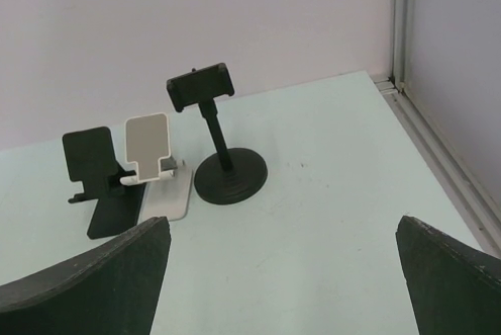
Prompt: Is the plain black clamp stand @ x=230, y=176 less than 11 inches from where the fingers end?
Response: No

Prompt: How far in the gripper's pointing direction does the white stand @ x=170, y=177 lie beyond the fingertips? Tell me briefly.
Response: 10.0 inches more.

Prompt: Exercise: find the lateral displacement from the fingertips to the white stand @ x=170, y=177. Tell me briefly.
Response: Should be 6.0 inches left.

